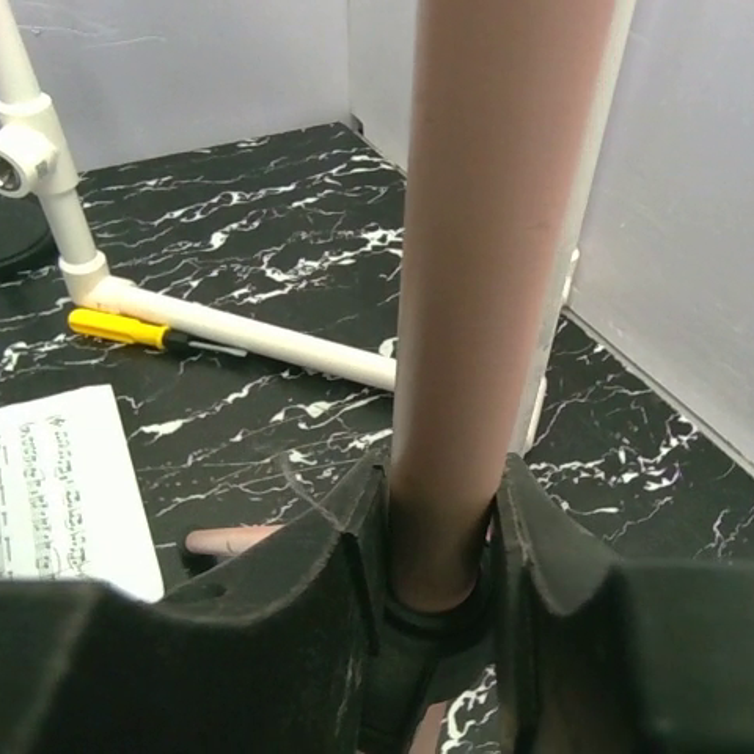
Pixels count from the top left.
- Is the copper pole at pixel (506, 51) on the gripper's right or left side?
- Right, that's it.
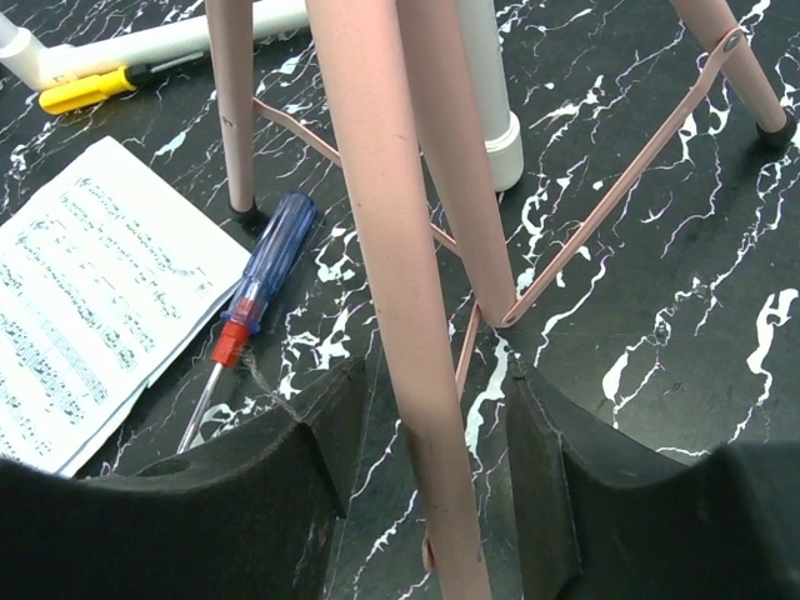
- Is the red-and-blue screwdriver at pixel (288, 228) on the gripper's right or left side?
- Left, that's it.
